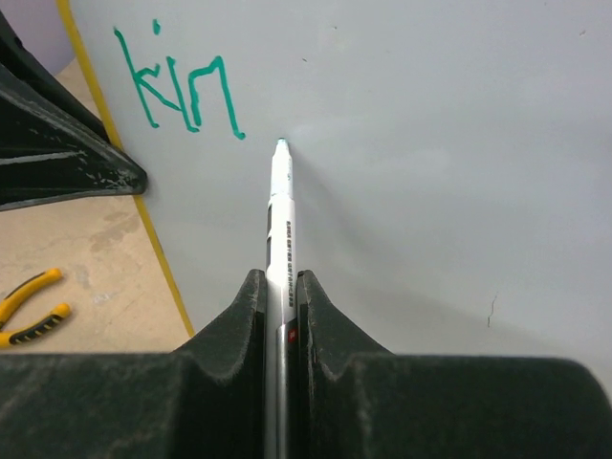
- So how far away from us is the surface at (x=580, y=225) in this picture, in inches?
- 7 in.
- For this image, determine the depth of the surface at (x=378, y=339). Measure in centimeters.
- It's 25 cm away.
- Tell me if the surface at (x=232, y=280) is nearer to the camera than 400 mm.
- yes
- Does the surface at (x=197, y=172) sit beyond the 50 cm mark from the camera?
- no
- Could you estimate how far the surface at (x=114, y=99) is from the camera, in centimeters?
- Around 19 cm.
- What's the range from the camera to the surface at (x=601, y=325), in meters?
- Depth: 0.19 m.
